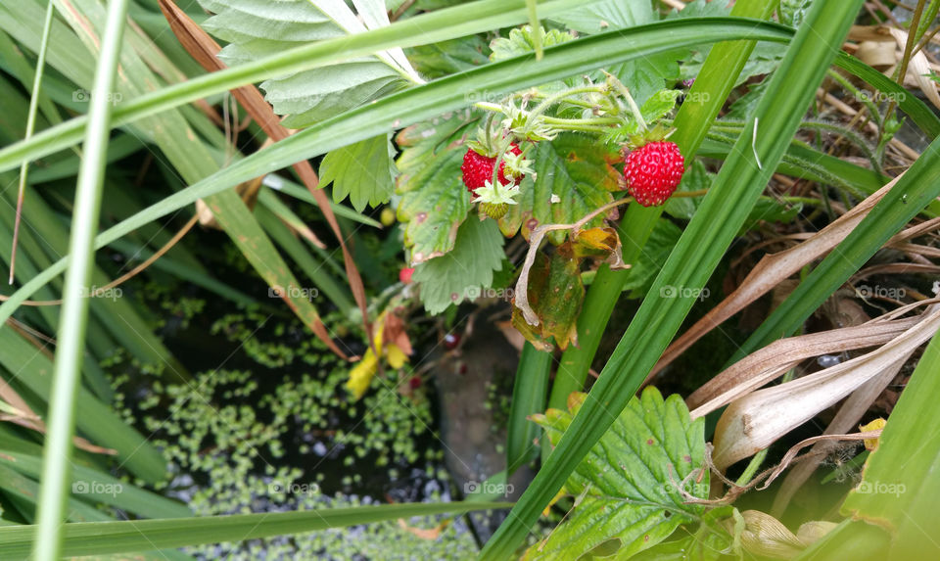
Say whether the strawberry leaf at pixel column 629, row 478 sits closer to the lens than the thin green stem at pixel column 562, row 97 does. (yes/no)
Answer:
no
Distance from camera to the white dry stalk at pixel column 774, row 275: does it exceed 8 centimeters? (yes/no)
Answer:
yes
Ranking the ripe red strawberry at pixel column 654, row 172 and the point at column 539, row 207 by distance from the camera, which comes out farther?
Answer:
point at column 539, row 207
